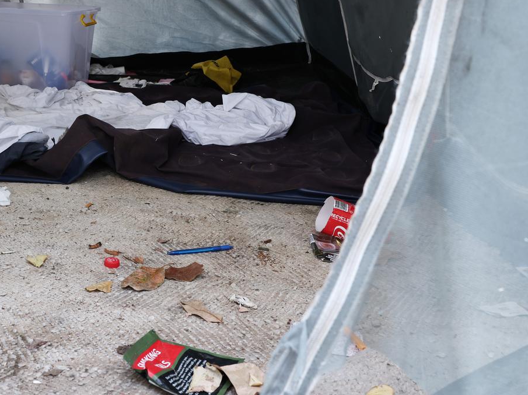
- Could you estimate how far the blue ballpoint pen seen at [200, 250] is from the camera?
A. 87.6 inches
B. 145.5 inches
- A
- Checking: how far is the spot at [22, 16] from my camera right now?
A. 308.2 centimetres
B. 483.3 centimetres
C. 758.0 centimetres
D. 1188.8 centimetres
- A
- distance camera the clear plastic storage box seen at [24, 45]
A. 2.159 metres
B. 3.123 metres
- B
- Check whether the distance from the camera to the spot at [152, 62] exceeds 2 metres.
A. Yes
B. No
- A
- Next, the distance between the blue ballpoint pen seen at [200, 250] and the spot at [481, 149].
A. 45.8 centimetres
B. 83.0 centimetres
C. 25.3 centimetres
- B
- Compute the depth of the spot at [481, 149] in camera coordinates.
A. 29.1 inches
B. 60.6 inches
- B
